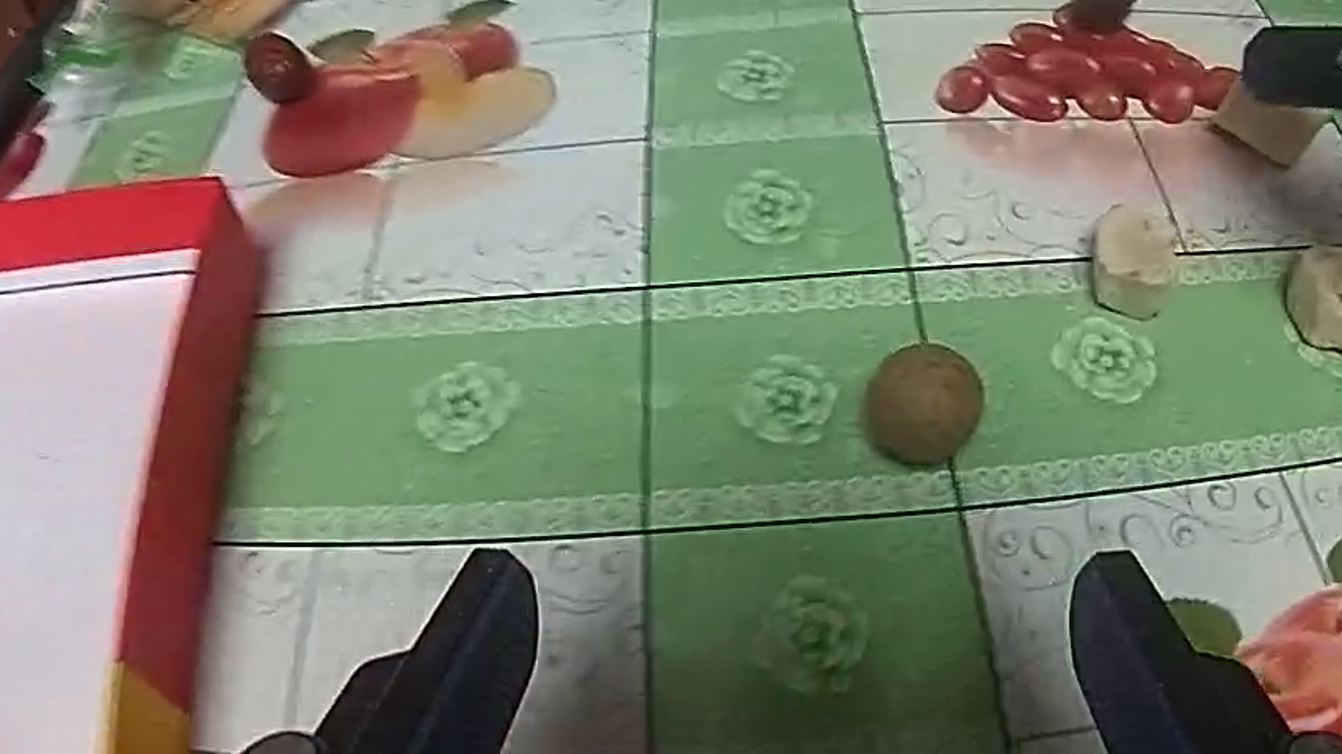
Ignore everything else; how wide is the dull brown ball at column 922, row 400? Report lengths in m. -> It measures about 0.021 m.
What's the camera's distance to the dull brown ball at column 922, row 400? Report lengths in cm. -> Somewhere near 17.0 cm.
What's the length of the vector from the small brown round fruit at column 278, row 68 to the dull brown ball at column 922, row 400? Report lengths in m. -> About 0.209 m apart.
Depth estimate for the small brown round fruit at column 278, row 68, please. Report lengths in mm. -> Looks like 246 mm.
